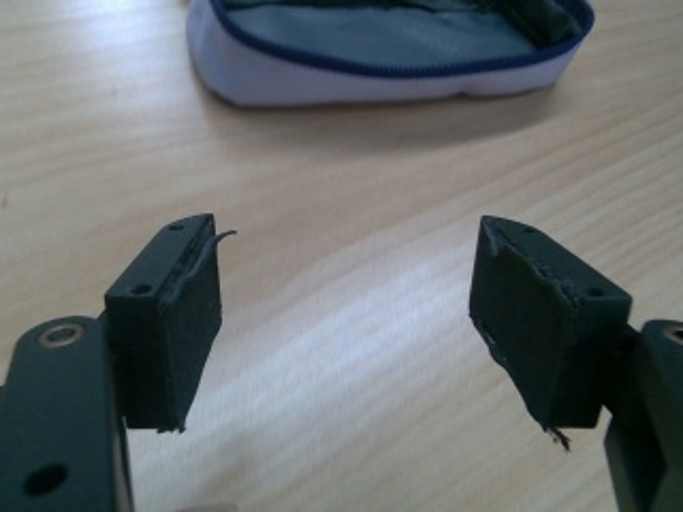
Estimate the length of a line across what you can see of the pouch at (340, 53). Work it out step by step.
Actual size ≈ 20.1 cm
Edge pixels: (191, 53), (575, 53)
Size in the image = 575 - 191 = 384 px
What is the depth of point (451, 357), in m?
0.168
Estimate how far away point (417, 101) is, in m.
0.256
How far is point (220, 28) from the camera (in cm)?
20.1
